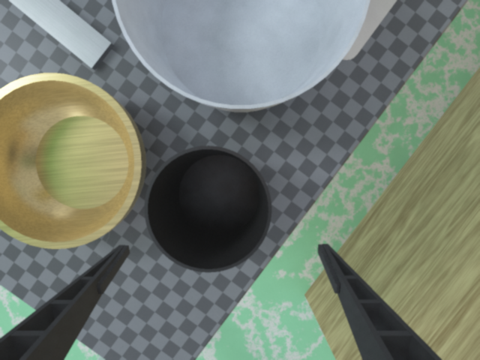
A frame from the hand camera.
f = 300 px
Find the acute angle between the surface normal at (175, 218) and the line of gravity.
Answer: 90 deg
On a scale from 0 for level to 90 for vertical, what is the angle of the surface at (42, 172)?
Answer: 0 deg
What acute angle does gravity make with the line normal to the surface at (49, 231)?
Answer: 73 deg
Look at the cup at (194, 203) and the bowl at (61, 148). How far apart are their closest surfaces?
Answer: 1.9 centimetres
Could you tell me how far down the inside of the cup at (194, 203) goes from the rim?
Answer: 8.0 centimetres
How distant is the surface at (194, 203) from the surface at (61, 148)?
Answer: 11.8 centimetres
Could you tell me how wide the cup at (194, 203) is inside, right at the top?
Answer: 6.8 centimetres
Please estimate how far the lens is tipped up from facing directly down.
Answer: 3 deg
